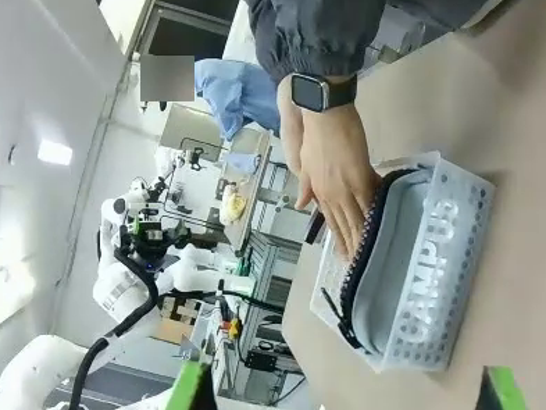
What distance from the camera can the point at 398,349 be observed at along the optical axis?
44.2 cm

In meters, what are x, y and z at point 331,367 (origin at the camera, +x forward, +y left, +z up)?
(0.758, -0.090, -0.256)

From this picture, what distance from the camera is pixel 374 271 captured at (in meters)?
0.47

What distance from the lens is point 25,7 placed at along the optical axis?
2.85 m

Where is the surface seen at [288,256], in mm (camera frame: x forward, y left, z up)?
(2610, -78, -268)

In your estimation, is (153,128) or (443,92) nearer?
(443,92)

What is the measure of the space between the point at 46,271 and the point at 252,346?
337.0 cm

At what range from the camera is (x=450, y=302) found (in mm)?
450

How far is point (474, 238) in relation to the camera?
0.45 meters

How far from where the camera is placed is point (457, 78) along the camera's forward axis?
59.5 cm

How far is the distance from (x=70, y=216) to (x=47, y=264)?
66.2 centimetres

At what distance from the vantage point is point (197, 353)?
3122 millimetres

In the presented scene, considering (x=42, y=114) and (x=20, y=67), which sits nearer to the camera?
(x=20, y=67)

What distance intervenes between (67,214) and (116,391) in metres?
2.05

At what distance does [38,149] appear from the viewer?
3.90 meters

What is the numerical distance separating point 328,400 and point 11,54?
311.4 centimetres

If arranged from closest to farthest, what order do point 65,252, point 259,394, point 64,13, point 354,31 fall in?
point 354,31
point 259,394
point 64,13
point 65,252

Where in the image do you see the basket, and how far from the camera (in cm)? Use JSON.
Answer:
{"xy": [474, 203], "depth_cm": 45.2}
